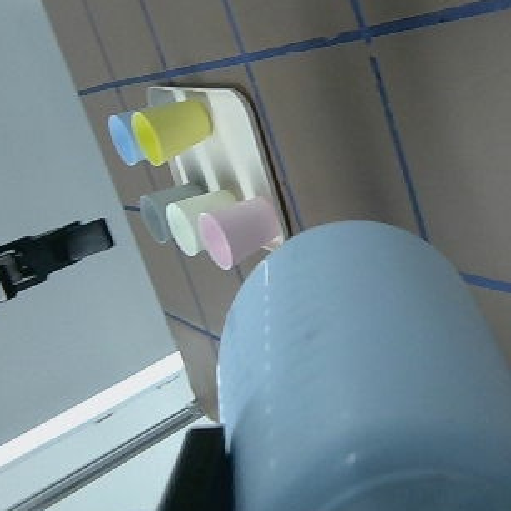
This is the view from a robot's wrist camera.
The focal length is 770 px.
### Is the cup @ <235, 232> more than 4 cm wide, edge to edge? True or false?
True.

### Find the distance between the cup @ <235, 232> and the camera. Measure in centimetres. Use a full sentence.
The cup @ <235, 232> lies at roughly 94.4 cm from the camera.

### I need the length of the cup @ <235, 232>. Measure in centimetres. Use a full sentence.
The actual length of the cup @ <235, 232> is close to 10.4 cm.

